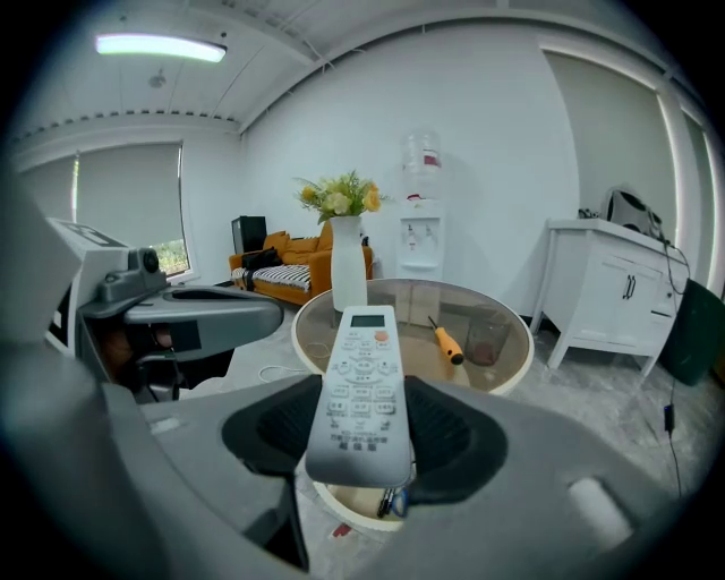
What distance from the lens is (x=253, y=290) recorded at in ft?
5.340

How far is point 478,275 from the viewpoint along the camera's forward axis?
3.806 feet

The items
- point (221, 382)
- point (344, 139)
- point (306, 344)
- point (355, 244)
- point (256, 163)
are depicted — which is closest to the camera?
point (306, 344)

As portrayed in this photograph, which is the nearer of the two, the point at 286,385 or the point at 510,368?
the point at 286,385

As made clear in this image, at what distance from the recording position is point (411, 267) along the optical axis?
3.579ft

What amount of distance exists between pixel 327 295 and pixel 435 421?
1.705 feet

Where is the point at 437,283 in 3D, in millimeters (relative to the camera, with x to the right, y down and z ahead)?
(301, -29, 669)

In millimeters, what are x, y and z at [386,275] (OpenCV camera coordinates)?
(208, -140, 1571)

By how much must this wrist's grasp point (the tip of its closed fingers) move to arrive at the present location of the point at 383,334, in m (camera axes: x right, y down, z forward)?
(0.022, -0.018, 0.027)

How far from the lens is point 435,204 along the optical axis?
2.985 feet

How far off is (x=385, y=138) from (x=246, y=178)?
2.605m

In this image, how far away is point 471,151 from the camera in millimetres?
899

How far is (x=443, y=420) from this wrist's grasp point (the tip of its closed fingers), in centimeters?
6.1

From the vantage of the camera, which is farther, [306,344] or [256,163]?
[256,163]

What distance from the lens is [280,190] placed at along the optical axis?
197.6 centimetres

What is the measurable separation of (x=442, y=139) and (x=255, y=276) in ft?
6.565

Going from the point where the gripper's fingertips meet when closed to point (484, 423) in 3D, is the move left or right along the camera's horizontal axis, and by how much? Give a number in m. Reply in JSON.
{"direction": "right", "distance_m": 0.052}

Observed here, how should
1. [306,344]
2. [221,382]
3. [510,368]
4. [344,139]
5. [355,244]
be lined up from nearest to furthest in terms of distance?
[510,368]
[306,344]
[355,244]
[221,382]
[344,139]

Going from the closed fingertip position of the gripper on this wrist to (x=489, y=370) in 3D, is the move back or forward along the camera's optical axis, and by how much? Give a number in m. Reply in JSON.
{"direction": "forward", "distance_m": 0.121}

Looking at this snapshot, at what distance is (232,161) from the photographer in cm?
206.0

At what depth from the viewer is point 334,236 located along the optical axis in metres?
0.397

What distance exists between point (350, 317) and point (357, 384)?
0.192 feet

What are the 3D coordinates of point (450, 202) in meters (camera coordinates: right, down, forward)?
(0.635, -0.657, 1.105)

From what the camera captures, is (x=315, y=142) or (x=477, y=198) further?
(x=315, y=142)

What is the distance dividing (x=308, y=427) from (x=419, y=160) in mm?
1268

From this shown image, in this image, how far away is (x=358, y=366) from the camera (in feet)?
0.374

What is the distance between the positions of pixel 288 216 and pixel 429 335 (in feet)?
7.551
